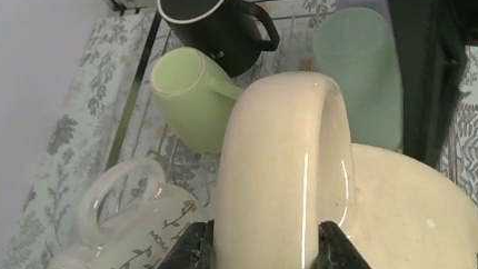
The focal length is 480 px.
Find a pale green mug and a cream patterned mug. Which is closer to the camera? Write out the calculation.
Pale green mug: pixel (189, 99), depth ≈ 44.8 cm
Cream patterned mug: pixel (402, 253), depth ≈ 11.5 cm
Compare the depths: 11.5 < 44.8
Closer to the camera: cream patterned mug
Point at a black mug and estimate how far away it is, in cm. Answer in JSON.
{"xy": [208, 15], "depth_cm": 47.7}
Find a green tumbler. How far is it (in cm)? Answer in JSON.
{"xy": [360, 75], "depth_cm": 36.7}
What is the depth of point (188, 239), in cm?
8.2
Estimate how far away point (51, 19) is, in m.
0.671
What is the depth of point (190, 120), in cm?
46.5
